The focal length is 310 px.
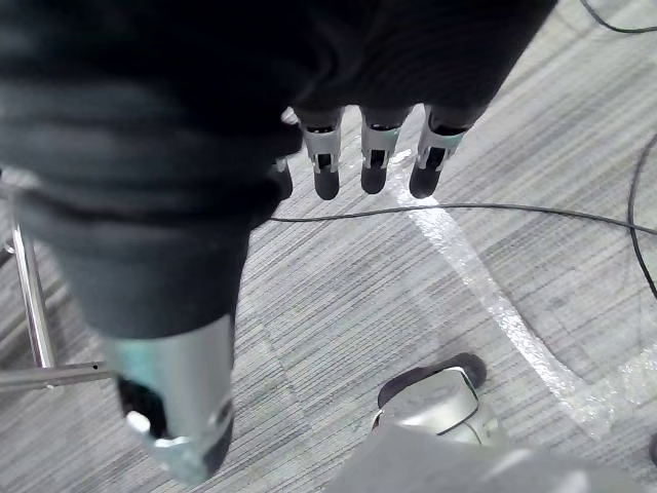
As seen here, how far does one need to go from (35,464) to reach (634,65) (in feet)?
5.214

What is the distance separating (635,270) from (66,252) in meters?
0.707

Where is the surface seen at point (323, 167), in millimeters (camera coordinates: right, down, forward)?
(2, -50, 170)

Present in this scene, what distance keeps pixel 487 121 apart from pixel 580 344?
43.2cm

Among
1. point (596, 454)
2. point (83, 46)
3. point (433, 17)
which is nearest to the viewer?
point (83, 46)

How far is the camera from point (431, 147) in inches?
5.58

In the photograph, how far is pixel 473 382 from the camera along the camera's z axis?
21.38 inches

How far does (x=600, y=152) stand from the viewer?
0.533 metres

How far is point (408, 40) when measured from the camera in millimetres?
66

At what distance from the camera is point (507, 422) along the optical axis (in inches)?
20.38

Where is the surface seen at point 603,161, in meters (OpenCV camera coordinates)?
(0.488, -0.166, 0.530)

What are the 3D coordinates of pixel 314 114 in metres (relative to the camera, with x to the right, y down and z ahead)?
(-0.002, -0.054, 0.118)

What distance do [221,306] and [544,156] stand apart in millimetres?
684

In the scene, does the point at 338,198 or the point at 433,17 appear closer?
the point at 433,17

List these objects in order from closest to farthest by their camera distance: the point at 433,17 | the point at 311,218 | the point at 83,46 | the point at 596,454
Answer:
the point at 83,46 → the point at 433,17 → the point at 596,454 → the point at 311,218

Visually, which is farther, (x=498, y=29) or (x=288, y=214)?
(x=288, y=214)

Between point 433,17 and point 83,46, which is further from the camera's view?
point 433,17

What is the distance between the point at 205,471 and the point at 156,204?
2.95 inches

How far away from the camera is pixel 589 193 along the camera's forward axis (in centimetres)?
53.0

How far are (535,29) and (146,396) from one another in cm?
11.8

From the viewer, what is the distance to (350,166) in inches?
27.15

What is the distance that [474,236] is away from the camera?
1.910ft

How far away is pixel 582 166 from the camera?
54.0cm
